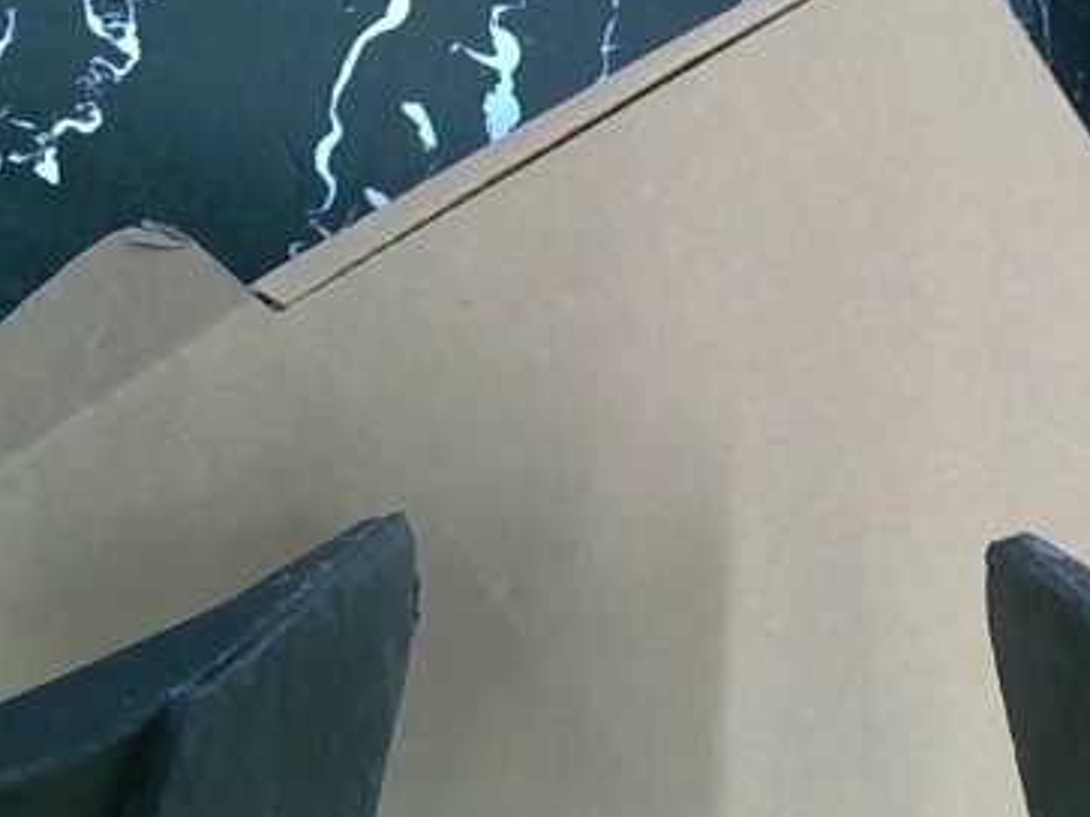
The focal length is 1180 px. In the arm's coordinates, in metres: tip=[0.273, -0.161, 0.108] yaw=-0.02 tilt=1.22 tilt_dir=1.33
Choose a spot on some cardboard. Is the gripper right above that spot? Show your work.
Cardboard: pixel (809, 313)
Spot straight below the gripper: (572, 594)
Error right in the image ≈ 0.043 m
Error up in the image ≈ 0.056 m
Image right, in the arm's axes = (cos(yaw), sin(yaw)) = (cos(-0.02), sin(-0.02)) = (1.000, -0.020)
Image up, in the arm's axes = (-sin(yaw), cos(yaw)) = (0.020, 1.000)
Move = error right · image right + error up · image up = 0.043 · (1.000, -0.020) + 0.056 · (0.020, 1.000) = (0.044, 0.055) m
New position = tip + move = (0.273, -0.161) + (0.044, 0.055) = (0.317, -0.106) m
Length of the move = √(0.044² + 0.055²) = 0.070 m
Lined up (within 0.02 m)? 0.070 ≥ 0.02, so no
